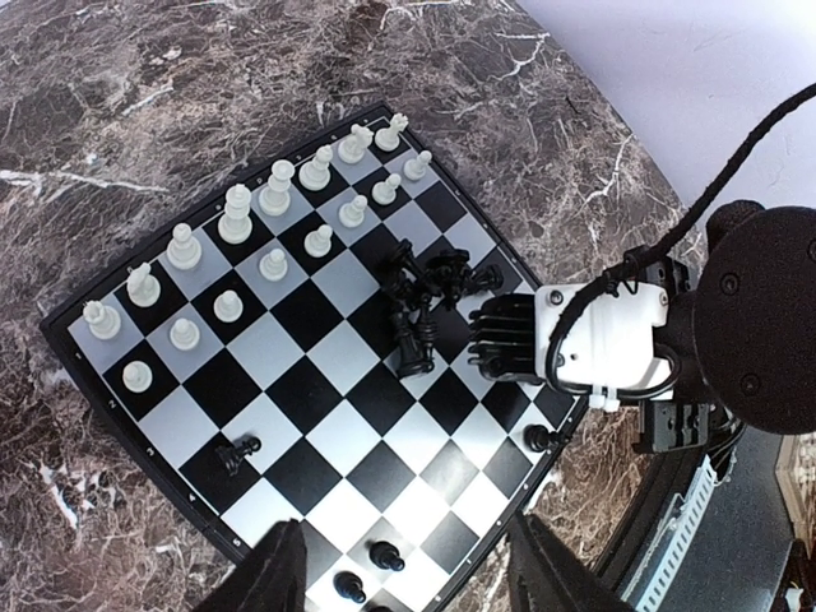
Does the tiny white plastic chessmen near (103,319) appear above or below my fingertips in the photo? above
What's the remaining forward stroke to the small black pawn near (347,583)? about 6.5 centimeters
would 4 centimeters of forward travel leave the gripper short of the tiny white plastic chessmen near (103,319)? yes
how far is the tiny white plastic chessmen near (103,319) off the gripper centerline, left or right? left by 14.9 centimeters
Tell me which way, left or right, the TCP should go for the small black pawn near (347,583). left
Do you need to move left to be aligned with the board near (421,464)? no
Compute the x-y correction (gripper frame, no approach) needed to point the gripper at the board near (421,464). right by 1.1 centimeters, then down by 9.8 centimeters
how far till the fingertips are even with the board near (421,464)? about 12.6 centimeters
